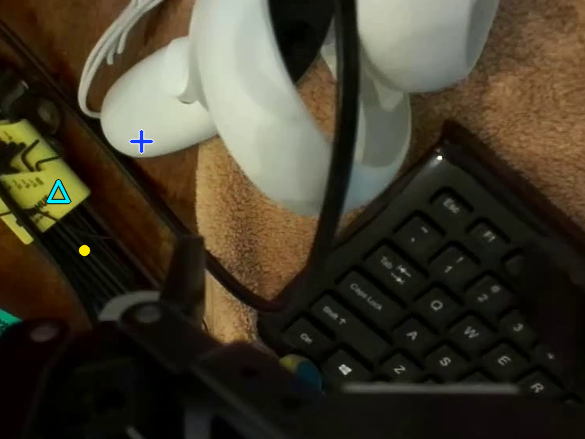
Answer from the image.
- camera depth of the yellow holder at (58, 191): 271 mm
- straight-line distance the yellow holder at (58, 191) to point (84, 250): 32 mm
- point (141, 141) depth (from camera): 245 mm
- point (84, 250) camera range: 283 mm
